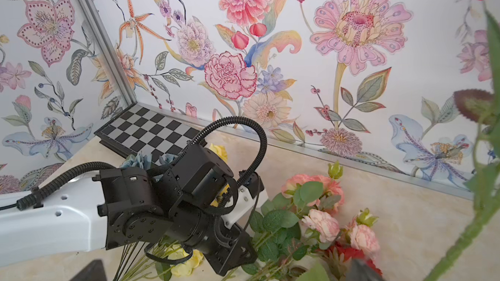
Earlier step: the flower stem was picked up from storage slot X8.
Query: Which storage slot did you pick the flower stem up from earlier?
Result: Slot X8
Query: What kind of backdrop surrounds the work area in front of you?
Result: White panels with a colorful floral pattern stand behind a pale, beige surface.
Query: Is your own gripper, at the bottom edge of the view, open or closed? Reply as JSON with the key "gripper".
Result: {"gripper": "open"}
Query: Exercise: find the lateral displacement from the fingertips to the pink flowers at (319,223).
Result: right: 6.0 in
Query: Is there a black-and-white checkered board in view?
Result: Yes, there is.
